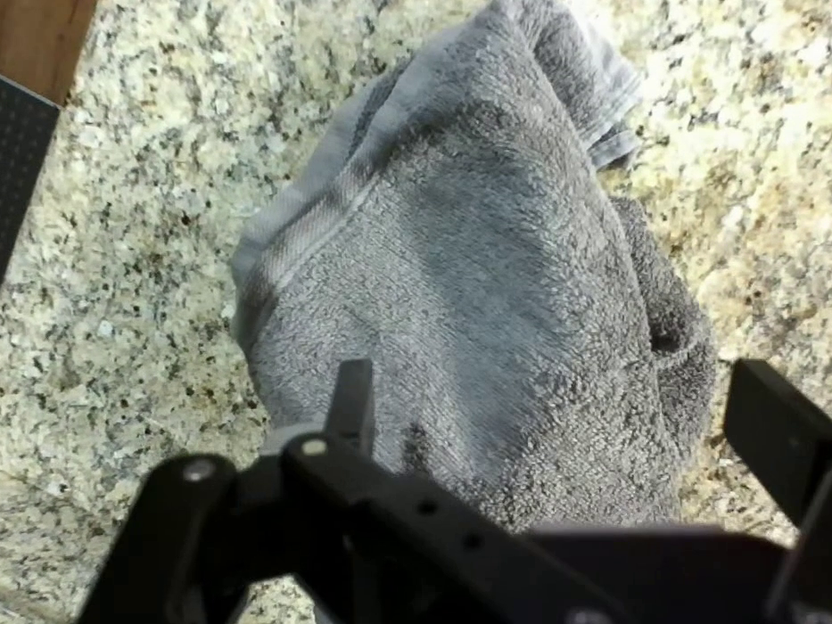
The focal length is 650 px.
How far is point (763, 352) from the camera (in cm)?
35.6
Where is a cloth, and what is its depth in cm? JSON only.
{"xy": [446, 259], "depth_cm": 28.6}
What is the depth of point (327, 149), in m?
0.311
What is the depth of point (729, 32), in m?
0.311
